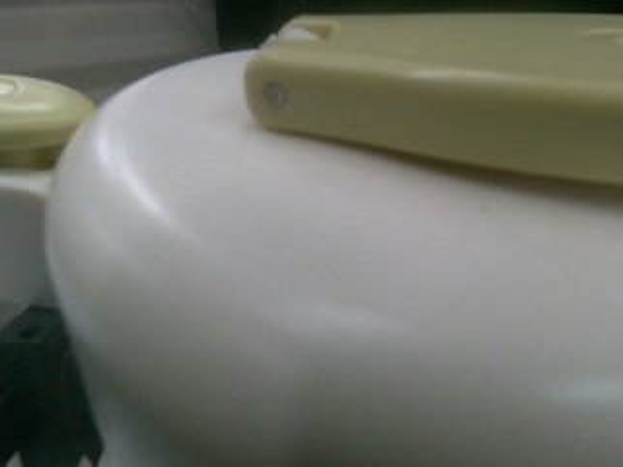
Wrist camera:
Who's closer to the camera, the spot at pixel (18,45) or the spot at pixel (209,51)? the spot at pixel (18,45)
How far away does the spot at pixel (164,61) sit from the point where this was shot? No need to be exact. 1.3 m
what is distance of the spot at pixel (135,55) to the camera
No need to be exact. 1.2 m
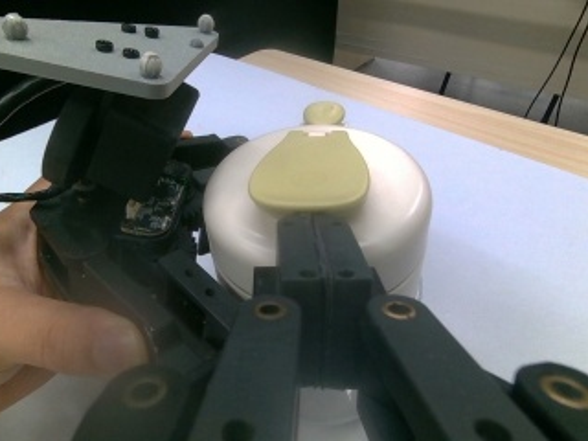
Who's closer to the camera, the spot at pixel (522,294) or the spot at pixel (579,30)? the spot at pixel (522,294)
How far away does the spot at pixel (50,309) sit from the point where this was shot? No need to be exact. 0.1 m
what is distance of the spot at pixel (377,45) to the camera
No need to be exact. 1.5 m
